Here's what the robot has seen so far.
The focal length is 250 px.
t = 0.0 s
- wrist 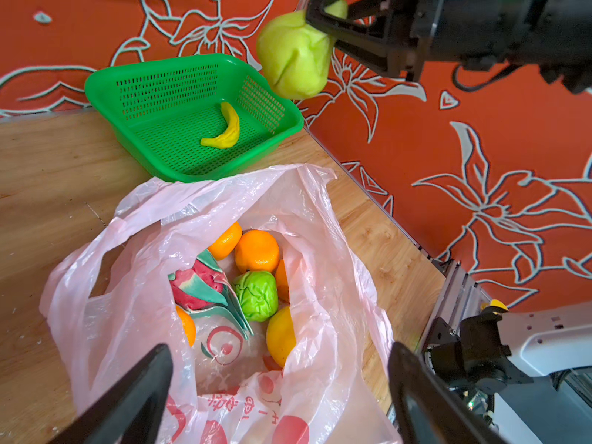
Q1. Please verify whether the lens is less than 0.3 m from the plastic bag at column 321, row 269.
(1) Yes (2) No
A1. 2

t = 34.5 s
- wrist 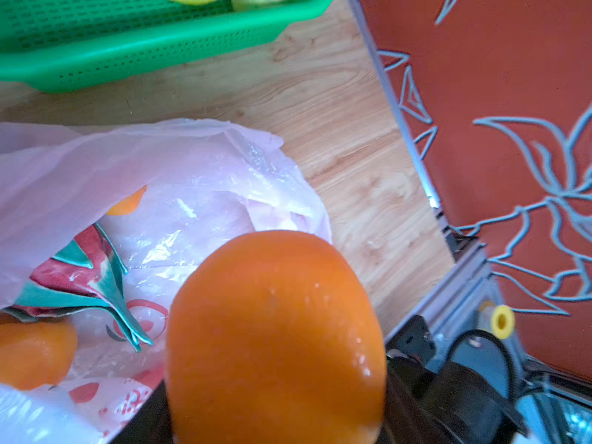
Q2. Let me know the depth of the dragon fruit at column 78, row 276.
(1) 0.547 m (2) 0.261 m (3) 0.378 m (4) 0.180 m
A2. 4

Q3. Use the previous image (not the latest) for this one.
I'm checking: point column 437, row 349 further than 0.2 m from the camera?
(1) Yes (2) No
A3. 1

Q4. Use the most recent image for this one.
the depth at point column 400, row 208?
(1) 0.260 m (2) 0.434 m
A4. 2

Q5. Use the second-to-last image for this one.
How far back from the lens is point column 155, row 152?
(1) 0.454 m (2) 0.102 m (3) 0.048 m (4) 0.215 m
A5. 1

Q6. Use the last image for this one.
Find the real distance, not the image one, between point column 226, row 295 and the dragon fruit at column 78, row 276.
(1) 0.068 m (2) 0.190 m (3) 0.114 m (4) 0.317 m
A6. 2

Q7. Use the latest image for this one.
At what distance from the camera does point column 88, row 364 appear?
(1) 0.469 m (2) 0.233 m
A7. 2

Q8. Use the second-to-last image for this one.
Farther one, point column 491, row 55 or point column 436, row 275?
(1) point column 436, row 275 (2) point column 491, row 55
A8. 1

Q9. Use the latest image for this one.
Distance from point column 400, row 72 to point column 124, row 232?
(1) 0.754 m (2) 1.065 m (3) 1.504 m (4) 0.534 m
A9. 4

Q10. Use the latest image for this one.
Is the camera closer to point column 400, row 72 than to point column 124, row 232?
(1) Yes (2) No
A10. 2

